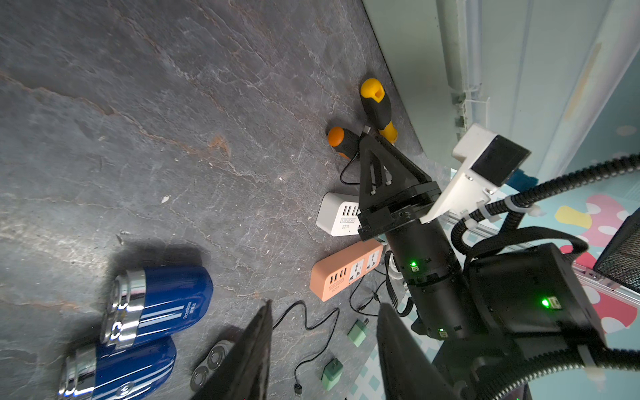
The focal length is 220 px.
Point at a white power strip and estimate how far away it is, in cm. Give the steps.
Location: (338, 221)
Edges: (336, 236), (342, 194)
Span in the image = sqrt((342 - 336)^2 + (236 - 194)^2) = 42 px
True span: about 5.4 cm
Depth = focal length * true span / span in the image = 220 * 5.4 / 42 = 28.3 cm
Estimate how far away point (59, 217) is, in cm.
14.1
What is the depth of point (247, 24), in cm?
17.8
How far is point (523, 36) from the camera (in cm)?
18.6
